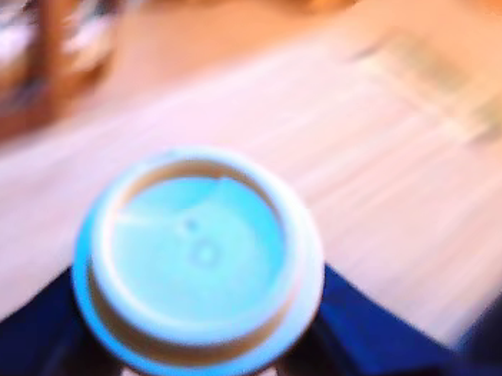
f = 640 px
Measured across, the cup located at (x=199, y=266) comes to 1.3 inches.
